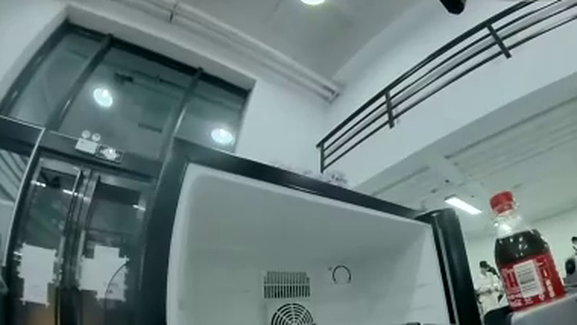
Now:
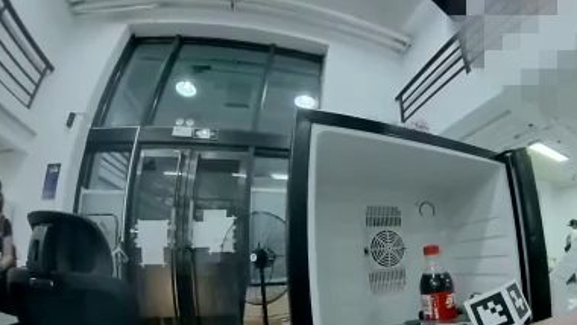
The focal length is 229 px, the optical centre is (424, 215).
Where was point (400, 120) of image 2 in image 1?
[317, 169]
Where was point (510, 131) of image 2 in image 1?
[427, 186]
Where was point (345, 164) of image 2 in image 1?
[233, 219]
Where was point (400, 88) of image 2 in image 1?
[322, 136]
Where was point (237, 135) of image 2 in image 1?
[143, 162]
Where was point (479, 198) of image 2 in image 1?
[402, 262]
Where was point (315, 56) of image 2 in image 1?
[240, 90]
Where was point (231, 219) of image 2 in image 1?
[123, 260]
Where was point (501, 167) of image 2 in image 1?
[427, 228]
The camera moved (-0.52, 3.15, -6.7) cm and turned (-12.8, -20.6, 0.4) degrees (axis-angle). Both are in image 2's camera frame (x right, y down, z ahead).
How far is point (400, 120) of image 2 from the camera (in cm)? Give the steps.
Match in image 1: (317, 169)
Lens distortion: too large to triangulate
Depth by eye ~ 360.9 cm
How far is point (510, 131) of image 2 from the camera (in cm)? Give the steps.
Match in image 1: (427, 186)
Lens distortion: too large to triangulate
Depth by eye ~ 298.9 cm
